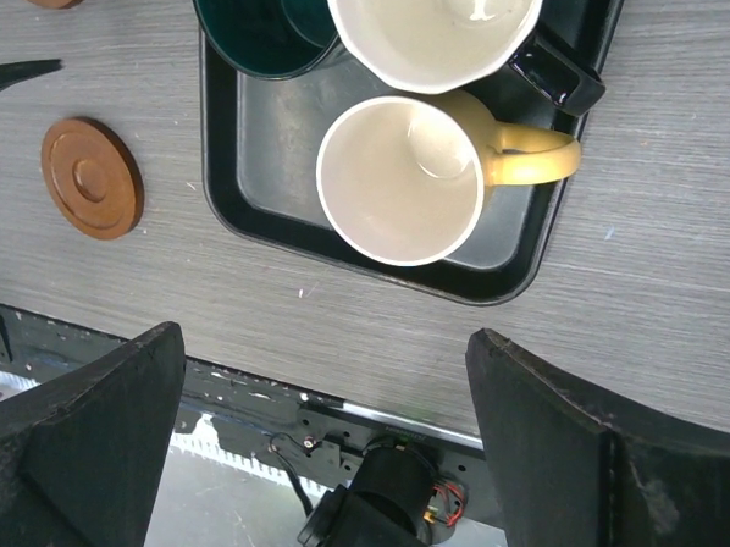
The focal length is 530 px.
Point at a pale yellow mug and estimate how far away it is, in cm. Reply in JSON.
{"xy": [415, 158], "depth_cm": 32.6}
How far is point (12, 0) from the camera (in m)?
0.43
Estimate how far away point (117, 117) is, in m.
0.43
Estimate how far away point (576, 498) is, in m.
0.08
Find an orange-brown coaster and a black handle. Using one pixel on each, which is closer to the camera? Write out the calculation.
Orange-brown coaster: at (88, 166), depth ≈ 46.3 cm
Black handle: at (545, 60), depth ≈ 20.0 cm
Depths: 20.0 < 46.3
Answer: black handle
